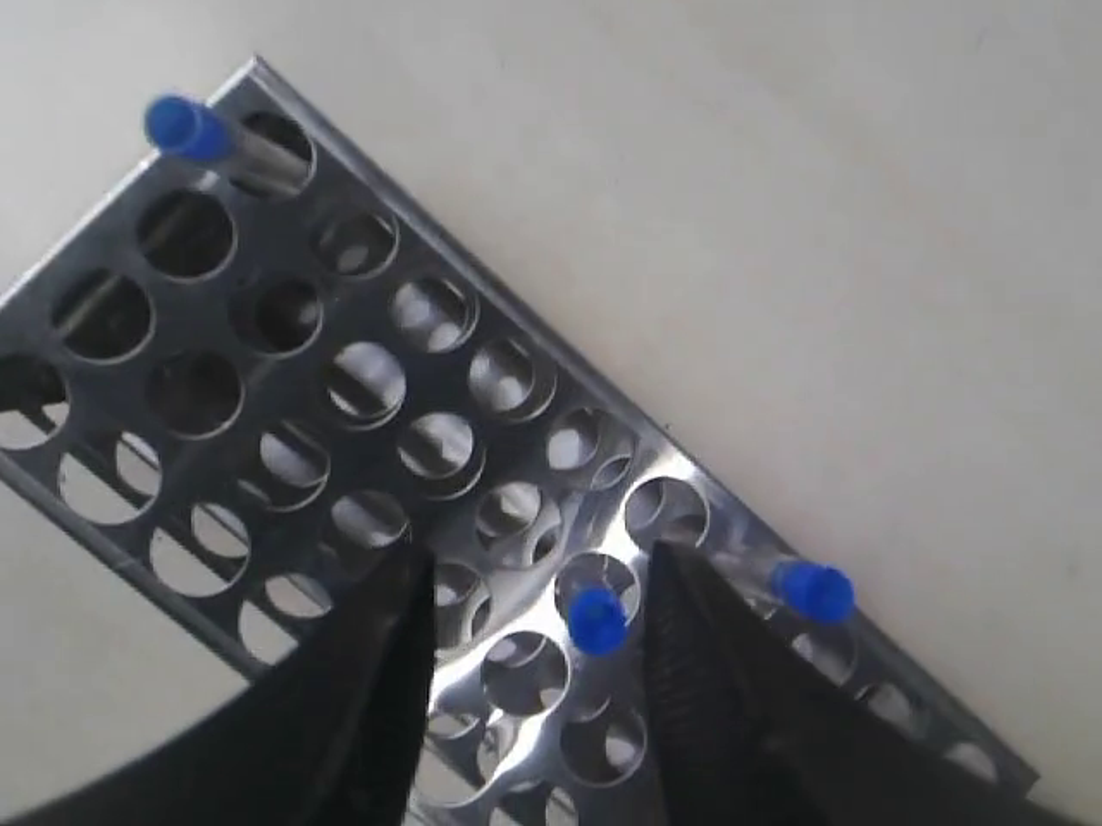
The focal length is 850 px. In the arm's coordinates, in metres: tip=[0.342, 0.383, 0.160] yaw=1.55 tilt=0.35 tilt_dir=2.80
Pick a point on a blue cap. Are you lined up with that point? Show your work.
Blue cap: at (594, 615)
Going straight down, the gripper lands at: (498, 498)
Offset right in the image: about 0.018 m
Offset up in the image: about -0.020 m
Image right, in the arm's axes = (cos(yaw), sin(yaw)) = (cos(1.55), sin(1.55)) = (0.021, 1.000)
Image up, in the arm's axes = (-sin(yaw), cos(yaw)) = (-1.000, 0.021)
Move = offset right * image right + offset up * image up = 0.018 * (0.021, 1.000) + (-0.020) * (-1.000, 0.021) = (0.020, 0.018) m
Target = tip + move = (0.342, 0.383) + (0.020, 0.018) = (0.362, 0.401) m
Distance to move = sqrt(0.020^2 + 0.018^2) = 0.027 m
Lined up (within 0.02 m)? 0.027 >= 0.02, so no
